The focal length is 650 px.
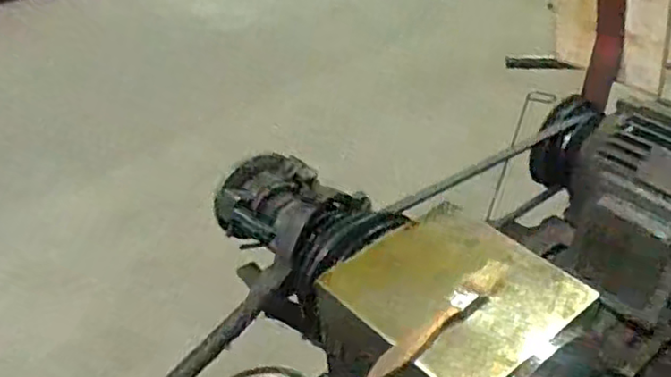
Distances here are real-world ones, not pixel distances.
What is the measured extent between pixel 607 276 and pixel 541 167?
195mm

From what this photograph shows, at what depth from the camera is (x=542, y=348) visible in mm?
452

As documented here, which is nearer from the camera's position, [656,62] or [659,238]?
[659,238]

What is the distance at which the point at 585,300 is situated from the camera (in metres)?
0.482

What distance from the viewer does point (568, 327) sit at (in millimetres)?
468

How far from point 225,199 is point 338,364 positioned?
212 mm

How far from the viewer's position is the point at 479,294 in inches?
19.18

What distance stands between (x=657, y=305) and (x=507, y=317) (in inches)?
10.31

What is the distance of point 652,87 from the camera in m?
0.935

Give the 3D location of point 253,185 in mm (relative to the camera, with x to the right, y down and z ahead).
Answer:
(-85, -1, 726)

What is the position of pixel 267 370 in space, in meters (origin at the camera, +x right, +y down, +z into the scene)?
(-0.078, 0.215, 0.761)

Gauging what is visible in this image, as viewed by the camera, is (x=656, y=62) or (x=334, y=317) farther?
(x=656, y=62)

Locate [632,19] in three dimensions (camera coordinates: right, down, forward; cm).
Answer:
(42.5, -24.2, 89.8)

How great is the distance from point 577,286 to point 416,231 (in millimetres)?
150

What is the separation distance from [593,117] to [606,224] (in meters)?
0.184

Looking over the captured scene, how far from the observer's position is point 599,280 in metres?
0.672

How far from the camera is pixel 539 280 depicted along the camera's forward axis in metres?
0.503

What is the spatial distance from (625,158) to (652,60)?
303mm

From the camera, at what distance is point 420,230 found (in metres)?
0.575

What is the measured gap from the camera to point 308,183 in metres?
0.647

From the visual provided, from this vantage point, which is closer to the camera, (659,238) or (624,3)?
(659,238)
